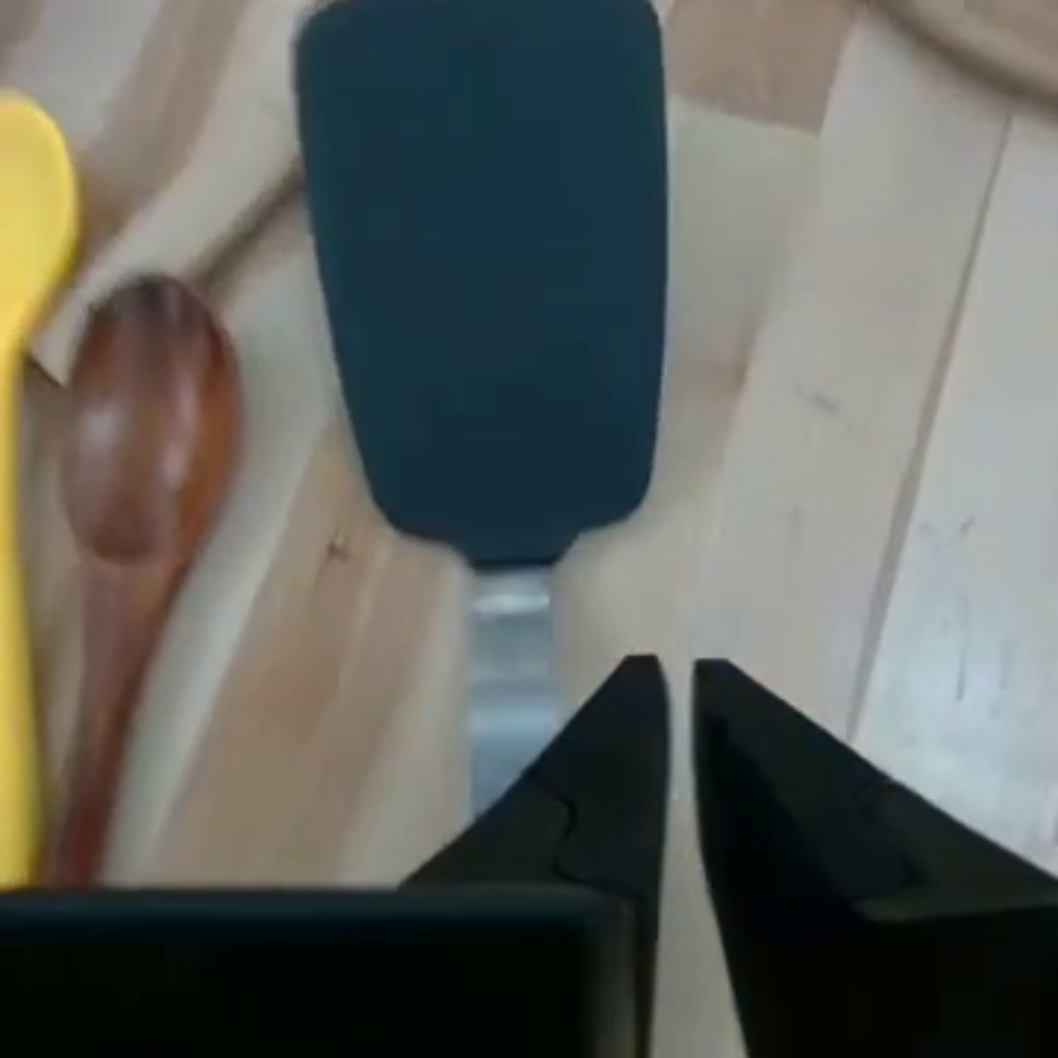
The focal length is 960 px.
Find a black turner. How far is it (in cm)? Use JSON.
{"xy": [480, 101], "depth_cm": 19.7}
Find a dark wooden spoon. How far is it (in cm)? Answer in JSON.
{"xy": [154, 392], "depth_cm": 21.2}
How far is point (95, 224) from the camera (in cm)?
23.7
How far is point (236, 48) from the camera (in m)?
0.248
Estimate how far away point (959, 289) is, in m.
0.222
